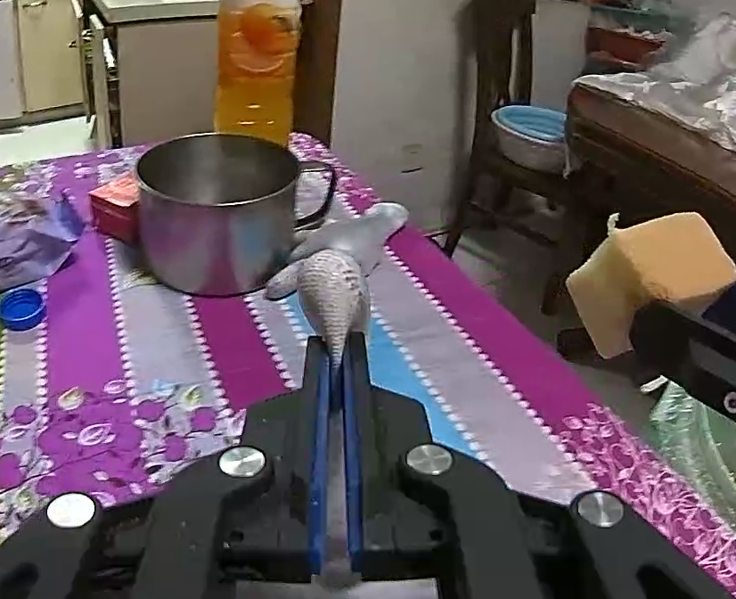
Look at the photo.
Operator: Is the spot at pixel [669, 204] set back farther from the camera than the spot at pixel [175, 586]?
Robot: Yes.
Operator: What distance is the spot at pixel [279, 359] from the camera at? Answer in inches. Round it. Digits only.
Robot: 15
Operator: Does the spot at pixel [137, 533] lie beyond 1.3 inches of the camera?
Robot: Yes.
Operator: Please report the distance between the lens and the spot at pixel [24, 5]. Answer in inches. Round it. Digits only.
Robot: 80
